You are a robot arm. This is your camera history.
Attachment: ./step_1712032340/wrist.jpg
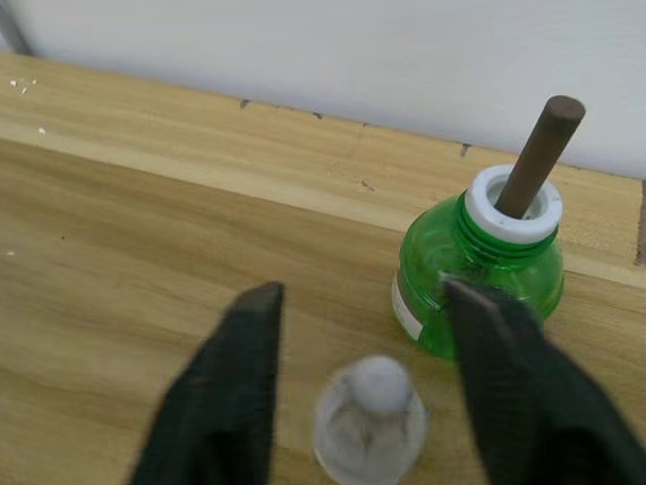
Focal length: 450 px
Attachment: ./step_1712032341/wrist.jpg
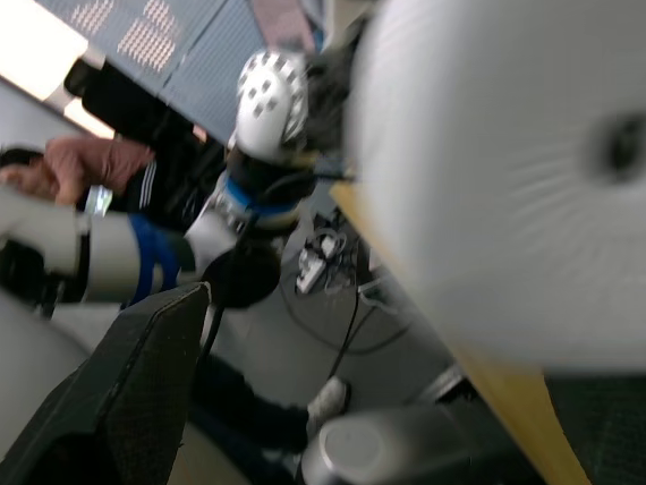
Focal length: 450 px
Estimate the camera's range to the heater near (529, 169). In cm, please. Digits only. 5.7
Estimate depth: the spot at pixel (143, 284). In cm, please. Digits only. 32.6
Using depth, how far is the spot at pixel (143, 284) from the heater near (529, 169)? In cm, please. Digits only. 31.4
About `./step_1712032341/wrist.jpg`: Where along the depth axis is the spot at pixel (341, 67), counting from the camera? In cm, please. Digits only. 17.0
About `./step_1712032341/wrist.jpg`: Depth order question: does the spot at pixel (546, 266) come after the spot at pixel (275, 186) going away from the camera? no
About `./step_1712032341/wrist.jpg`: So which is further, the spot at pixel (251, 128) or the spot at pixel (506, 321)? spot at pixel (251, 128)
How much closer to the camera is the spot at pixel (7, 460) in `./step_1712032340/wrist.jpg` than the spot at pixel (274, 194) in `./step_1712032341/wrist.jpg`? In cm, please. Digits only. 20.3
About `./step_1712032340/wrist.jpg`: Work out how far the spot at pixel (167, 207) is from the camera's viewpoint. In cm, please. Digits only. 16.7
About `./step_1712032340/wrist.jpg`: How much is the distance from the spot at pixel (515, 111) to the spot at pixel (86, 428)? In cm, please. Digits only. 18.2
